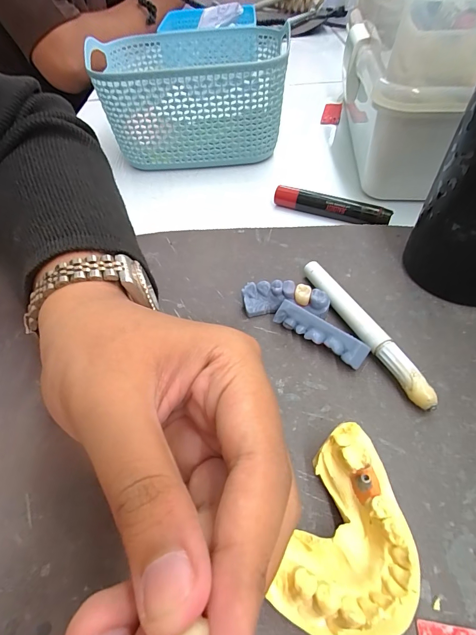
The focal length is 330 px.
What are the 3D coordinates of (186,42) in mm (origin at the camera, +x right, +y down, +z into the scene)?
(-51, -277, 336)

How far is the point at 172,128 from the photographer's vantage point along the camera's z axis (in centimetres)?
28.7

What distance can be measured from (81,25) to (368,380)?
0.65 metres

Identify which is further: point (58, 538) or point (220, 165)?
point (220, 165)

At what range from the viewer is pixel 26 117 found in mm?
208

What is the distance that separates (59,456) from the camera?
15.7 centimetres

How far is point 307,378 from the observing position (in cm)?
17.5

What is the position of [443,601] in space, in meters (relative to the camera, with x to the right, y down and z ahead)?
(0.072, 0.099, 0.117)

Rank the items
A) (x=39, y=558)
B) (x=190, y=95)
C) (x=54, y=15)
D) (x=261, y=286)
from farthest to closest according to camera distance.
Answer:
1. (x=54, y=15)
2. (x=190, y=95)
3. (x=261, y=286)
4. (x=39, y=558)

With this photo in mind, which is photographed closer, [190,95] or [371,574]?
[371,574]

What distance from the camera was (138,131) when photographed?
29.0 cm

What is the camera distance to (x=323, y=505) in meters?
0.14

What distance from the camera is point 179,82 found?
10.20 inches

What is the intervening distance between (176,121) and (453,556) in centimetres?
32.8

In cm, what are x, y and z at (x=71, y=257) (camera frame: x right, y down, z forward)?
(-7.4, -2.7, 14.9)

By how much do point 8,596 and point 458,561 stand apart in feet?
0.55

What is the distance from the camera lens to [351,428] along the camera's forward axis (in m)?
0.13

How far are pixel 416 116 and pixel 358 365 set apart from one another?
0.17 metres

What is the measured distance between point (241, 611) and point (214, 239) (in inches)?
8.60

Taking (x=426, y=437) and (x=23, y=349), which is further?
(x=23, y=349)

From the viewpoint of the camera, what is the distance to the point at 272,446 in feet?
0.27

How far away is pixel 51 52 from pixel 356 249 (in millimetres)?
565

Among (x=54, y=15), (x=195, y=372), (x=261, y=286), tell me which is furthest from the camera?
(x=54, y=15)
